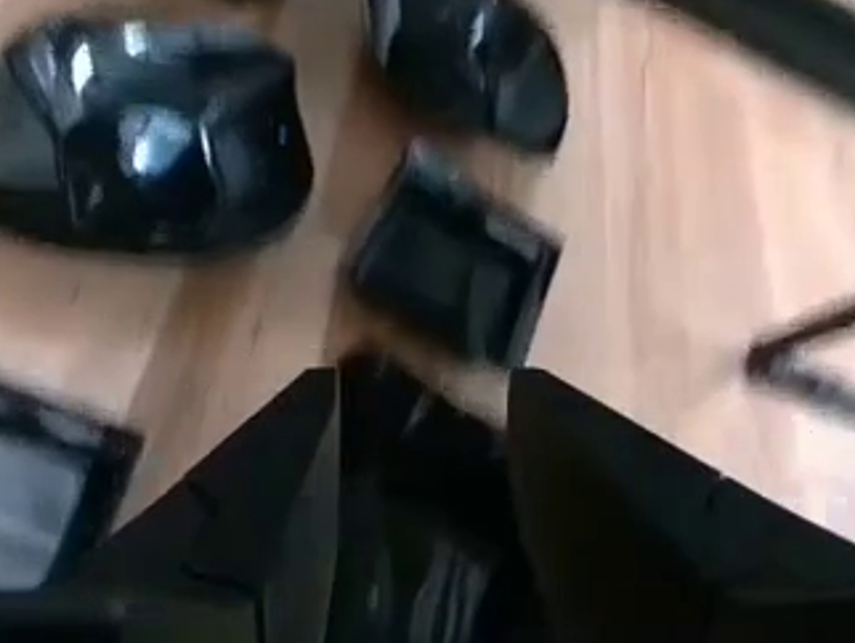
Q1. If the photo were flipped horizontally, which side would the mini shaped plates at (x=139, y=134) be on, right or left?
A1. Right

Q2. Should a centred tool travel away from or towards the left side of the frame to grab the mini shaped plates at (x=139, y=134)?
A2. Towards

